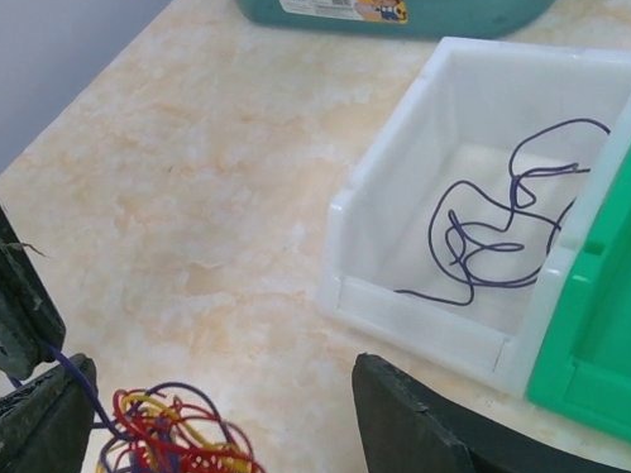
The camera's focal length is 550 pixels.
the white bin real width (millimetres):
121
the white bin depth estimate (millimetres):
330
length (the white bin) (millimetres):
184
